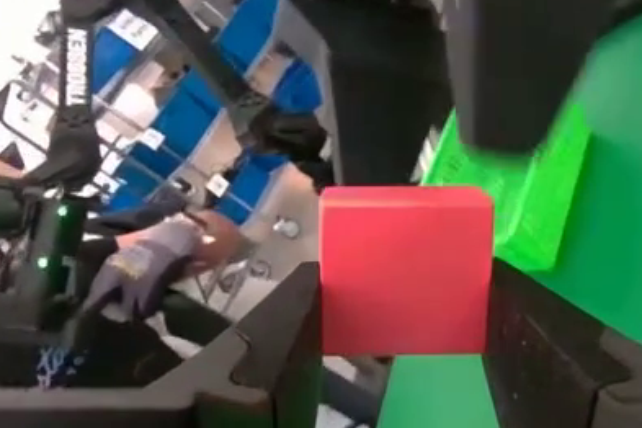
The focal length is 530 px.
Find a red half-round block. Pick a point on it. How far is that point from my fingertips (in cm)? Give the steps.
Where the fingertips would meet: pixel (391, 283), depth ≈ 10.9 cm
Red half-round block: pixel (405, 236), depth ≈ 9.6 cm
Ahead = object depth - fingertip depth = 9.6 - 10.9 = -1.3 cm
Right of the fingertips ≈ 0.1 cm
Down from the fingertips ≈ -1.1 cm
Distance = √(ahead² + right² + down²) = √((-1.3)² + 0.1² + (-1.1)²) = 1.7 cm
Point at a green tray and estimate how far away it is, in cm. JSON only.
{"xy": [528, 182], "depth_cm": 32.4}
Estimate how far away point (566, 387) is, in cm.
6.5
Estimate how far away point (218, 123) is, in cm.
287.1
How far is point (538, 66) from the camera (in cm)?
8.2
